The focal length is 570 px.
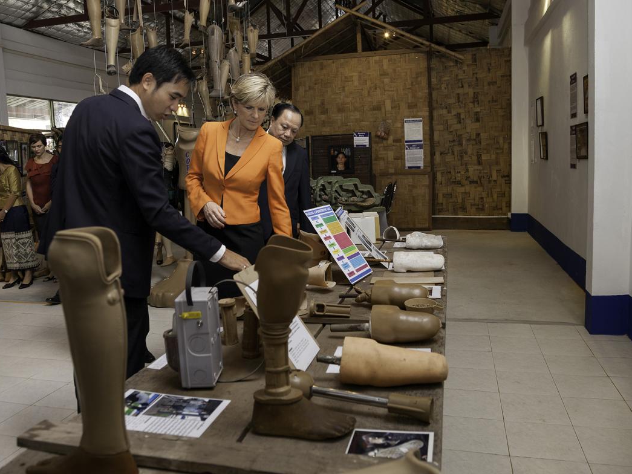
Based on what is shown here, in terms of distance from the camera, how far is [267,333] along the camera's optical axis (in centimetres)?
111

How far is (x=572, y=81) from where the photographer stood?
6247mm

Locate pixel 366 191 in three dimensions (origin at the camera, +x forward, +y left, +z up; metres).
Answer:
(8.74, -0.78, 0.69)

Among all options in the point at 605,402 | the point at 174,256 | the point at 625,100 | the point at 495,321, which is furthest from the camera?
the point at 174,256

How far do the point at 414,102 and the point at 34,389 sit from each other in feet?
27.6

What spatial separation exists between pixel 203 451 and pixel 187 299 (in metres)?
0.38

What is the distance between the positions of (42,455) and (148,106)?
4.19 ft

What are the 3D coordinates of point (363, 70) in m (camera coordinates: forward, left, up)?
(10.54, -0.89, 3.09)

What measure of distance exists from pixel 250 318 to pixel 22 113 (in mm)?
14305

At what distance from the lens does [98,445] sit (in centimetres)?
93

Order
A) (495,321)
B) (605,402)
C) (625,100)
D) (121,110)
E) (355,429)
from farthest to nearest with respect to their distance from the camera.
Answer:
(495,321), (625,100), (605,402), (121,110), (355,429)

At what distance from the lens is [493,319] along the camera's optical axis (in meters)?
4.93

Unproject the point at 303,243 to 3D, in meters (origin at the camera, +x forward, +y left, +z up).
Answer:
(1.12, 0.03, -0.01)

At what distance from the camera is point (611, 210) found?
4232 millimetres

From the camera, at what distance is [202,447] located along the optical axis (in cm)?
110

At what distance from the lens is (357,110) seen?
34.9ft

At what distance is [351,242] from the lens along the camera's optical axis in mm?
2749

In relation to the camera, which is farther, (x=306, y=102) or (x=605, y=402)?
(x=306, y=102)

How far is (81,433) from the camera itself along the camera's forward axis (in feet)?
3.70

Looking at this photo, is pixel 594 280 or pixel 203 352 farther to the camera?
pixel 594 280

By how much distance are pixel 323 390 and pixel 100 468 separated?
0.55 meters

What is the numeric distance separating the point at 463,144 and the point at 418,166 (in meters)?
0.91

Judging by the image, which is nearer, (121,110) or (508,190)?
(121,110)
